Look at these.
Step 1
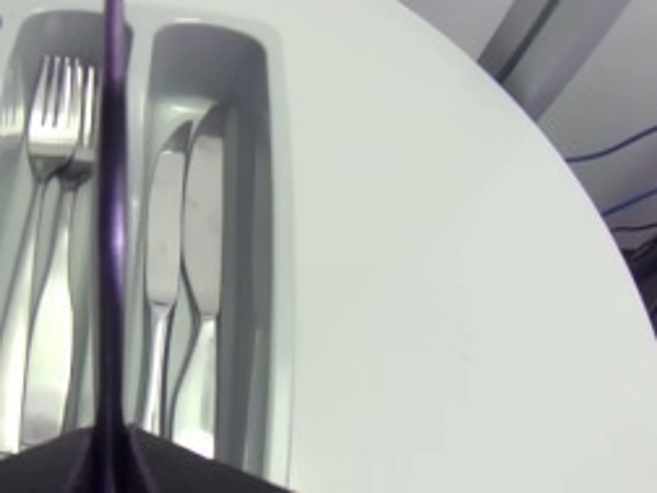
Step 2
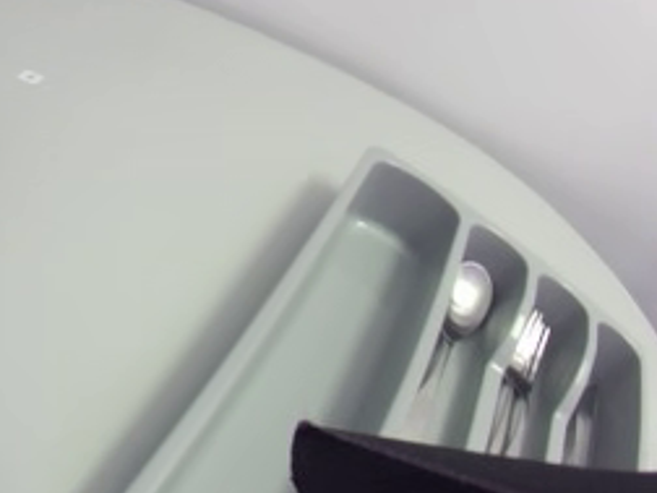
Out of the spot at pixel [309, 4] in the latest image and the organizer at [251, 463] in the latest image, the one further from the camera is the spot at pixel [309, 4] in the latest image.
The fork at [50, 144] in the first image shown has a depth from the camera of 0.262 m.
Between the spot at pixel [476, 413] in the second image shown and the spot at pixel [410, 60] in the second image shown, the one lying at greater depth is the spot at pixel [410, 60] in the second image shown.
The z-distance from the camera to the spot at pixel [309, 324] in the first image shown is 0.282 m.
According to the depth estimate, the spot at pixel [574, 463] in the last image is 0.391 m from the camera.
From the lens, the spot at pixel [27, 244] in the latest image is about 0.317 m away.
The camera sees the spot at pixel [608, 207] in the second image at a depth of 0.698 m.
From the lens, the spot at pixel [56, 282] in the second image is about 0.308 m away.
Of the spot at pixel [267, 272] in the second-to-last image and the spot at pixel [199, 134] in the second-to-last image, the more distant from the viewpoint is the spot at pixel [199, 134] in the second-to-last image.
